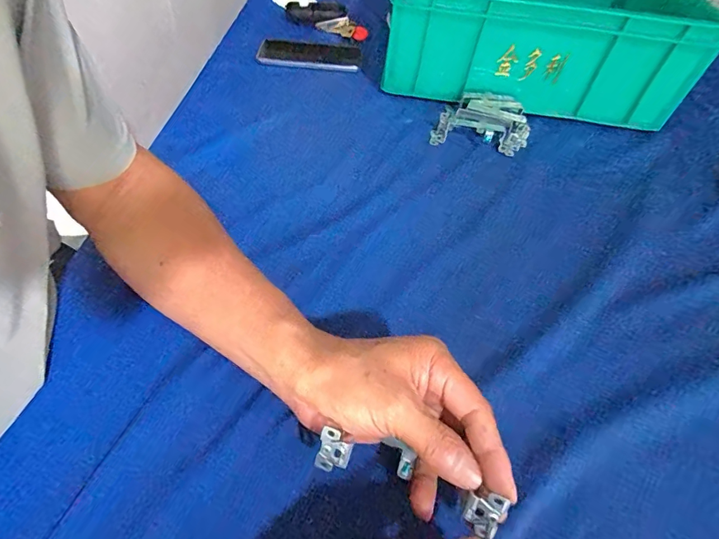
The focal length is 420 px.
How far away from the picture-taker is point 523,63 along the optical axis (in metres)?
0.56

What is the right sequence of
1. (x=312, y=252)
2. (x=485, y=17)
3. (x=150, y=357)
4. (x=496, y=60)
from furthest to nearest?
(x=312, y=252), (x=496, y=60), (x=485, y=17), (x=150, y=357)

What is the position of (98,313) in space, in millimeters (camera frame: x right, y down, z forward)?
(-221, 37, 347)

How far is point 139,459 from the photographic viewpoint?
1.034 feet

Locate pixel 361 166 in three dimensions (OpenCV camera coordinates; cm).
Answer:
(0.1, -16.1, 63.6)

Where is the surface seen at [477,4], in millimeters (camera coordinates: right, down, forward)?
(142, -321, 493)

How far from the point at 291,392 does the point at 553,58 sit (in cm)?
53.3

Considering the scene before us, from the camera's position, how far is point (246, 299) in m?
0.29

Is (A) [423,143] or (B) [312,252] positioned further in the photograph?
(B) [312,252]

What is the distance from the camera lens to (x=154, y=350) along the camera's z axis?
1.145 ft

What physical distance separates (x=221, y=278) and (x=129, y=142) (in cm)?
13.5

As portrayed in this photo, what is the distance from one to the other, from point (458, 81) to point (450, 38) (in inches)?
2.33

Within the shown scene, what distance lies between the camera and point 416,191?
610 mm

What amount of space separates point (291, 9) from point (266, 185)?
1.166ft

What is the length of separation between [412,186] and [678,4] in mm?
491

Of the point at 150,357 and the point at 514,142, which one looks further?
the point at 514,142

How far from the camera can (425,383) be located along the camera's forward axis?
10.11 inches

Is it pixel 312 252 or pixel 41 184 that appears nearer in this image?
pixel 41 184

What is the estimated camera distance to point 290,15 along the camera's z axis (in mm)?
746

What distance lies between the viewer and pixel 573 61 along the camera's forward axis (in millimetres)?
546

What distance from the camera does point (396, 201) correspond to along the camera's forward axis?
62.7 cm

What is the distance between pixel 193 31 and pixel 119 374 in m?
1.10

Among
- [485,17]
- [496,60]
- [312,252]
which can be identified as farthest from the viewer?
[312,252]
